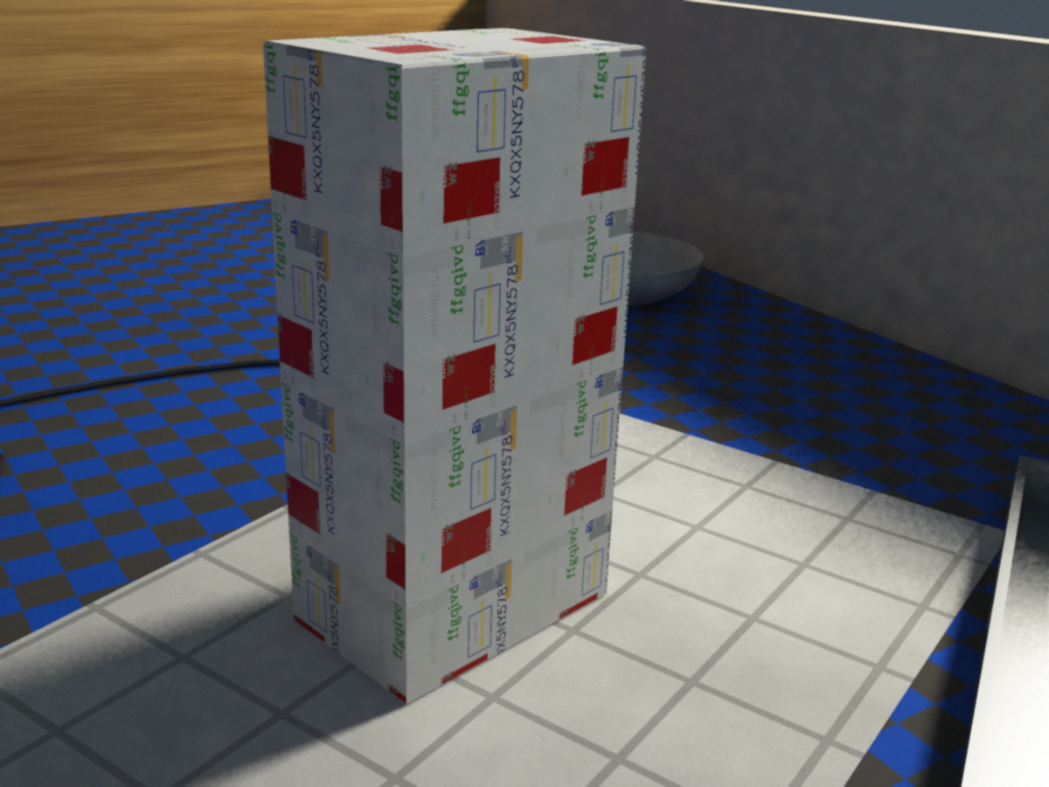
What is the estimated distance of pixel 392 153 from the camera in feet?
0.89

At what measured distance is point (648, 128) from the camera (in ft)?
2.64

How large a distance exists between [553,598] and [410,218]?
0.483 feet

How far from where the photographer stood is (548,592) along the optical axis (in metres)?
0.37

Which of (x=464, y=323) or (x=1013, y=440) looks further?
(x=1013, y=440)

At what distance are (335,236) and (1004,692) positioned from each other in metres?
0.24

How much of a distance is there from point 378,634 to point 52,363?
31.6 centimetres

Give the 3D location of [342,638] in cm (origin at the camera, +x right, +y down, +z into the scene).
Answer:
(-5.6, 7.6, 35.0)

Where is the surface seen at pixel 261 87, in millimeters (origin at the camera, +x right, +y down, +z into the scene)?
(-201, -234, 868)

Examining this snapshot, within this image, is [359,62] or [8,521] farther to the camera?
[8,521]

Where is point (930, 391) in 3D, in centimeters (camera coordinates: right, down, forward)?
(20.5, -0.1, 57.4)

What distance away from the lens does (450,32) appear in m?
0.34

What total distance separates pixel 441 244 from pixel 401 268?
13 mm

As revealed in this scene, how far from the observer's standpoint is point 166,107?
83.4cm

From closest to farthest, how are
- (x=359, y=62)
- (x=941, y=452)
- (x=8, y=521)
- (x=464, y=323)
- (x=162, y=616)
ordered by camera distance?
1. (x=359, y=62)
2. (x=464, y=323)
3. (x=162, y=616)
4. (x=8, y=521)
5. (x=941, y=452)

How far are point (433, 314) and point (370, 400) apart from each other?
0.104ft

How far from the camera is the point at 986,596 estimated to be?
398 mm

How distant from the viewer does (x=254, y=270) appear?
0.72 metres

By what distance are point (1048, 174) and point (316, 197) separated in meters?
0.41

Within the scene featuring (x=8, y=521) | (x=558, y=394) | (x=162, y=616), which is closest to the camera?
(x=558, y=394)

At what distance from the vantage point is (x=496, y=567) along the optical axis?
1.123 ft

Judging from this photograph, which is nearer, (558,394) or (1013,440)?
(558,394)

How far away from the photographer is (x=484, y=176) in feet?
0.95
